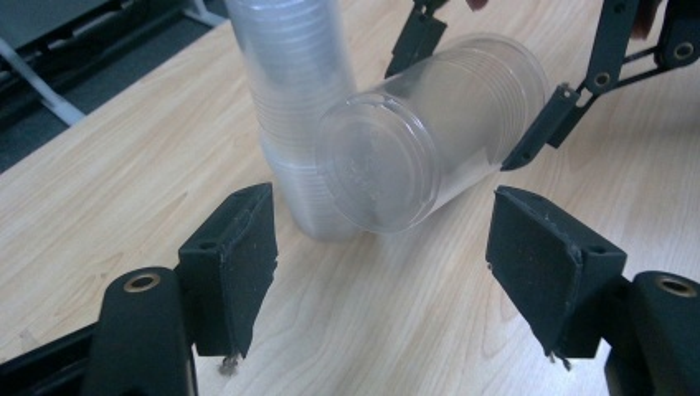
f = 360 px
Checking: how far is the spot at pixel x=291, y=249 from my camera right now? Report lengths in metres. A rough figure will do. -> Around 0.28 metres.
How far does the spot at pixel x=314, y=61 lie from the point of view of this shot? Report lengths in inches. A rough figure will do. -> The camera is 7 inches from the spot at pixel x=314, y=61.
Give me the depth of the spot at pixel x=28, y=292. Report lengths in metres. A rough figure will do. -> Roughly 0.28 metres.
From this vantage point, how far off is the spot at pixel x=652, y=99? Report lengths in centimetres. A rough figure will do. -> About 34 centimetres from the camera.
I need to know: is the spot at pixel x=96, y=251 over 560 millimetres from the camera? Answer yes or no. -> No.
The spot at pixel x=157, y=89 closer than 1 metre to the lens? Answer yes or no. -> Yes.
